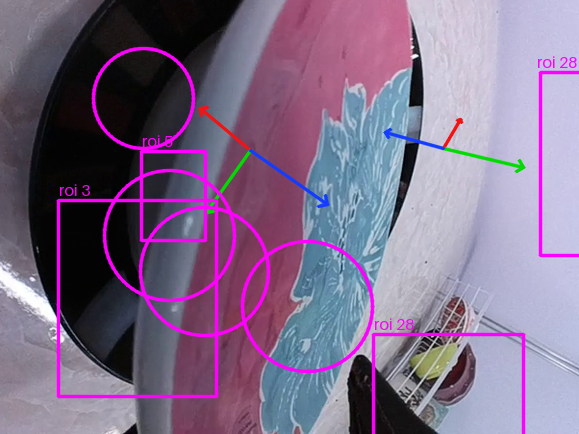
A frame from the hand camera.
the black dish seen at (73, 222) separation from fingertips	73 mm
